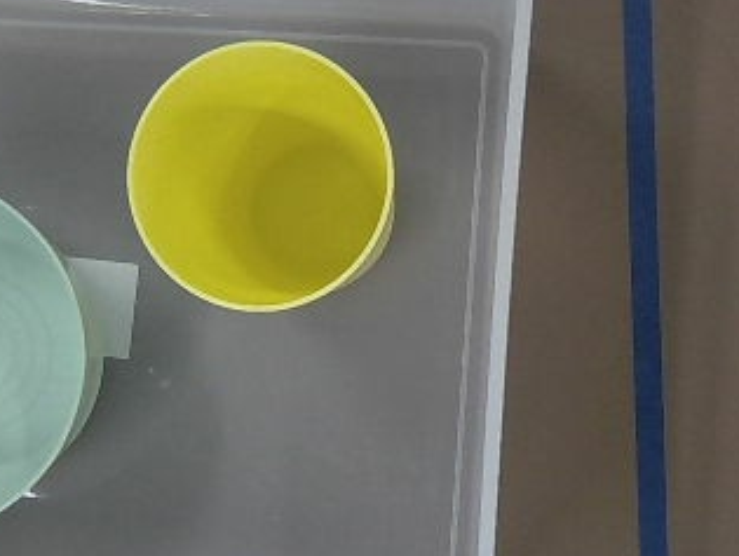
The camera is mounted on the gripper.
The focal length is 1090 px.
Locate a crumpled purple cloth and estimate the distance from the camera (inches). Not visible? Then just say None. None
Find the distance between the point at column 139, row 355 and the camera. Round it. 16 in
Is it more than 26 in from the camera to the pale-yellow cup near column 261, row 177? Not visible? Then just say None. no
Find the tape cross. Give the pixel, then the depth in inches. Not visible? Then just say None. None
Locate the frosted-white box and estimate the distance from the camera (inches). Not visible? Then just say None. column 498, row 261, 11 in
